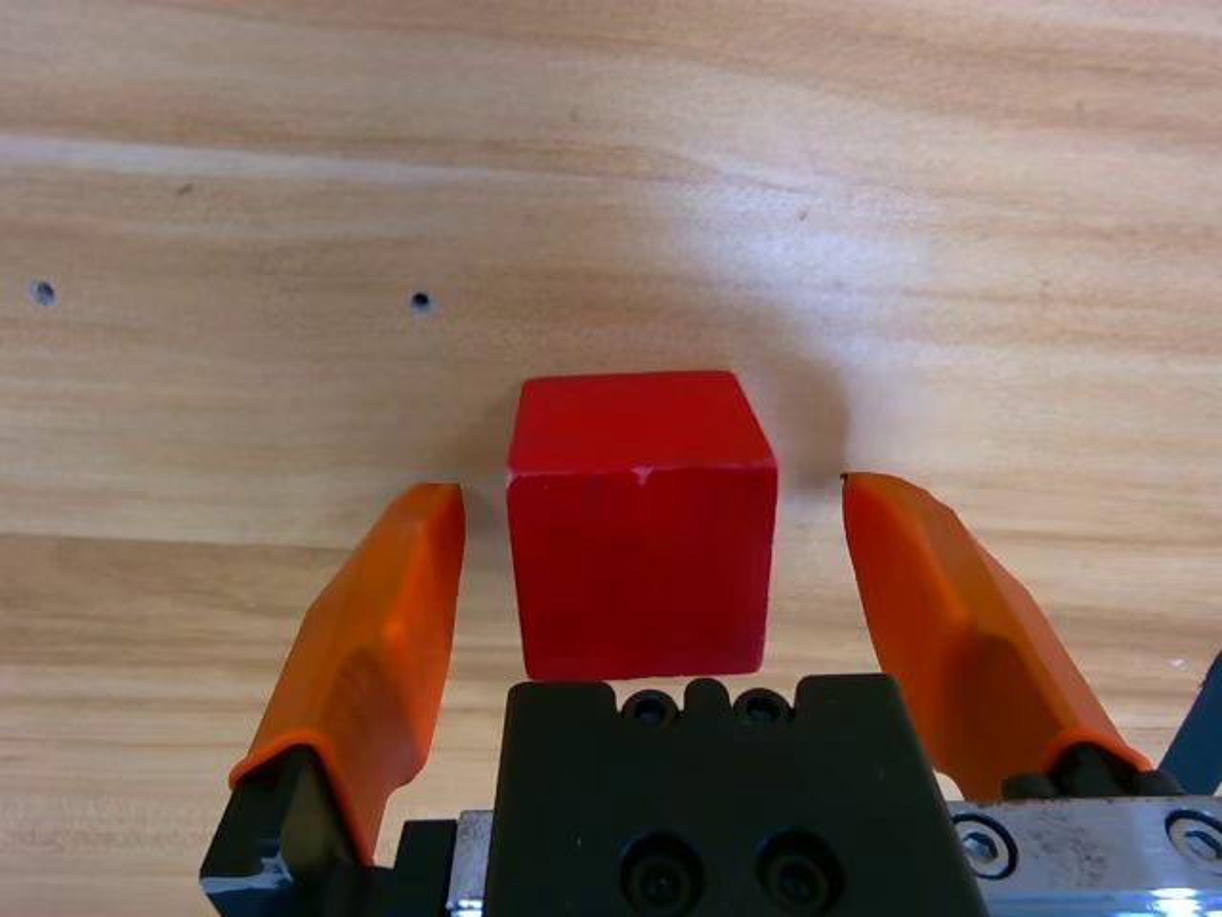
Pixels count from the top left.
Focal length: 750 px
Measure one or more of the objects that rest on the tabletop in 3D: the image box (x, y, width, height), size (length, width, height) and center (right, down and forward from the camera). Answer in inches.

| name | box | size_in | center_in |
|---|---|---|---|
| red cube | [506, 371, 271, 309] | [1.5, 1.4, 1.8] | [0.1, 0.3, 5.1] |

